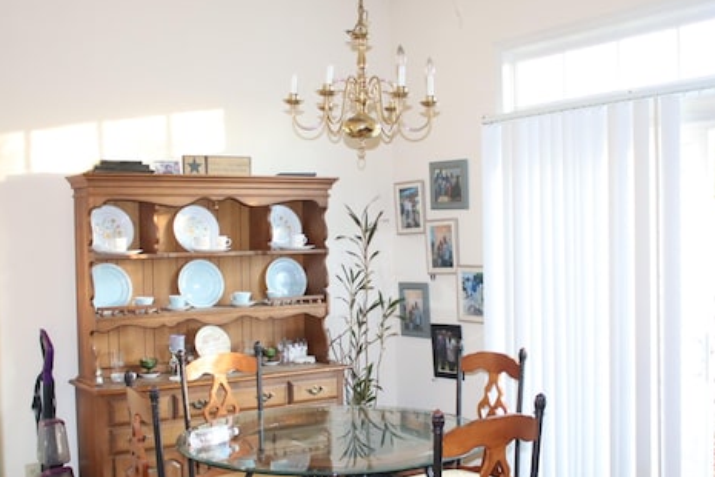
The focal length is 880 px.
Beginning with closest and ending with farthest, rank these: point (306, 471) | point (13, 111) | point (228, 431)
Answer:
point (306, 471) < point (228, 431) < point (13, 111)

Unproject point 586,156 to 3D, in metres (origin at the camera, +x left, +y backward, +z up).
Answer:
(-1.13, -4.32, 0.40)

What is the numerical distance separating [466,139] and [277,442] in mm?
2403

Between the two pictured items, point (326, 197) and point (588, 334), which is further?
point (326, 197)

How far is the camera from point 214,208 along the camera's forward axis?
5.15 metres

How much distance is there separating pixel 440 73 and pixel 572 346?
195 cm

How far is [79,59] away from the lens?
15.7ft

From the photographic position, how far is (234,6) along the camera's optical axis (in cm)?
531

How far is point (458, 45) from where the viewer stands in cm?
528

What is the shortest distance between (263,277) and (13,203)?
149 centimetres

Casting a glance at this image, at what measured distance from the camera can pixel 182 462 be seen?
180 inches

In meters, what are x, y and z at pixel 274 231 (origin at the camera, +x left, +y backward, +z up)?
(0.50, -5.24, 0.04)

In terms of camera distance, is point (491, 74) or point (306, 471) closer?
point (306, 471)

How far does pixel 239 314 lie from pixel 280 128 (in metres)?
1.26

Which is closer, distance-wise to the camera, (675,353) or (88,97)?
(675,353)

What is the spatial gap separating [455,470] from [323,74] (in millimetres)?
2739

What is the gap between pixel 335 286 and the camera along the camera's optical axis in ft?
18.6

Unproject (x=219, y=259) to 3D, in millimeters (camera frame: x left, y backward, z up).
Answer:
(821, -5203, -124)

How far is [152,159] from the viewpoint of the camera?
16.4 feet

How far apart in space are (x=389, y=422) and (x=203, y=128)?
2217 millimetres

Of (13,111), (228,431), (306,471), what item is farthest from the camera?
(13,111)

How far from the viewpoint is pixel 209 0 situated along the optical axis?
206 inches

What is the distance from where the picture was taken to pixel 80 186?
455cm
